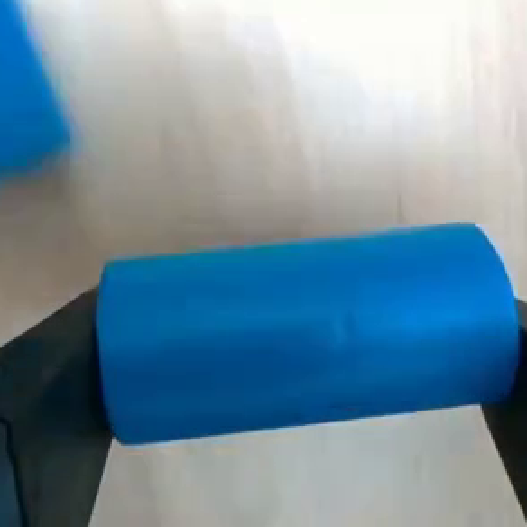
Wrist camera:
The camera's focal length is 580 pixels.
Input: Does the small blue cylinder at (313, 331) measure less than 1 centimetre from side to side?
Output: nope
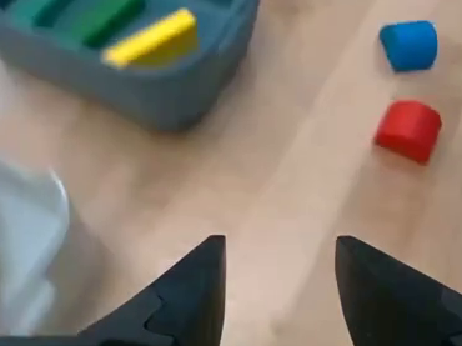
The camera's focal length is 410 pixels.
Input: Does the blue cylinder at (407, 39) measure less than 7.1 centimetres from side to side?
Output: yep
